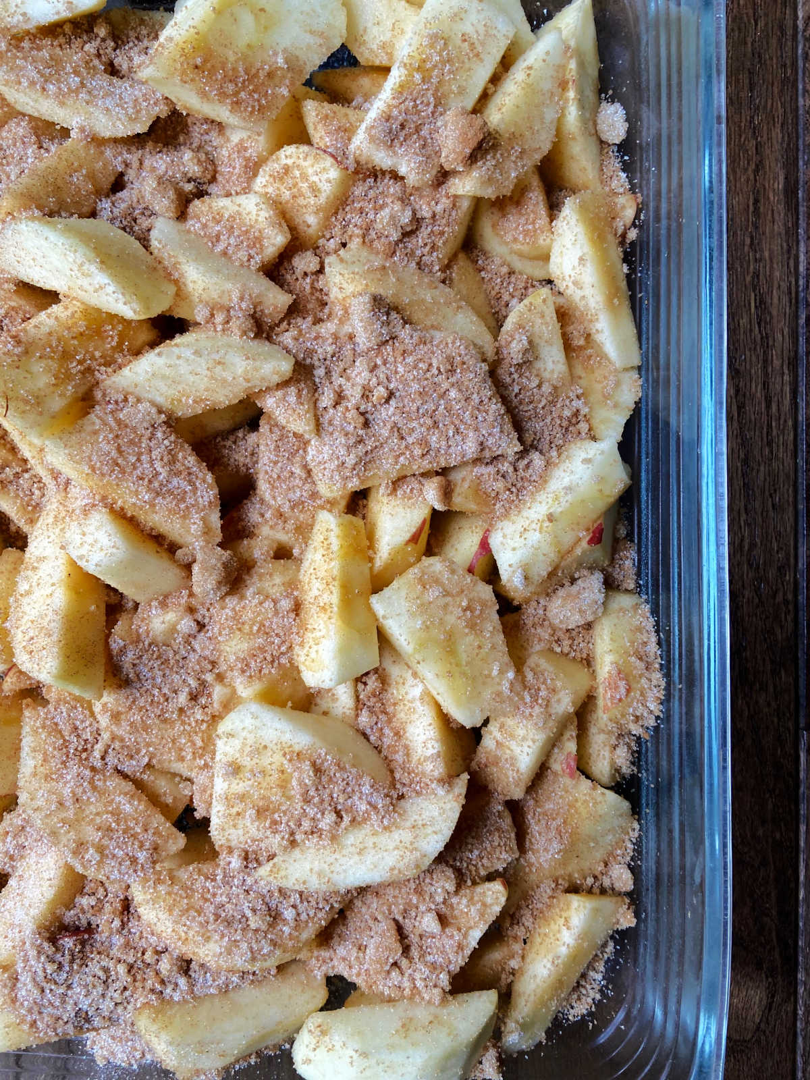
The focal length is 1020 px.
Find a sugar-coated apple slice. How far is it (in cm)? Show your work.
Location: (375, 847)
Edge pixels: (264, 879), (459, 813)
Size in the image = √((459 − 264)² + (879 − 813)²) = 206 px
True size ≈ 5.2 cm
Distance from the camera = focal length × true size / size in the image = 1020 × 5.2 / 206 = 25.7 cm
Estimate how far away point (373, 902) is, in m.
0.271
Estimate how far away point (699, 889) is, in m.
0.273
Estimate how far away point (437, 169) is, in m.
0.261
